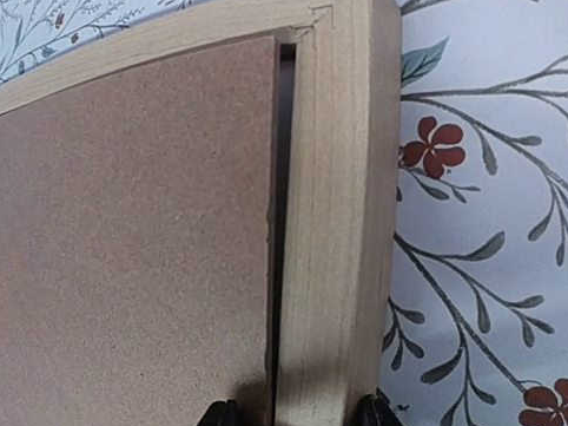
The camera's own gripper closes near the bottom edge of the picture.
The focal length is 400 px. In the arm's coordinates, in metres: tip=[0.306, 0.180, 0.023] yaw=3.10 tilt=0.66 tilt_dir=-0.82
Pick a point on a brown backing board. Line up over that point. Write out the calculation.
Brown backing board: pixel (104, 209)
Where the gripper would land: (298, 418)
Gap right in the picture ≈ -0.073 m
Gap up in the picture ≈ 0.055 m
Picture right, in the arm's axes = (cos(yaw), sin(yaw)) = (cos(3.10), sin(3.10)) = (-0.999, 0.042)
Picture up, in the arm's axes = (-sin(yaw), cos(yaw)) = (-0.042, -0.999)
Move = gap right × picture right + gap up × picture up = -0.073 × (-0.999, 0.042) + 0.055 × (-0.042, -0.999) = (0.071, -0.058) m
New position = tip + move = (0.306, 0.180) + (0.071, -0.058) = (0.377, 0.122) m
Length of the move = √(0.071² + (-0.058)²) = 0.092 m
Lined up to begin with (within 0.02 m)? 0.092 ≥ 0.02, so no
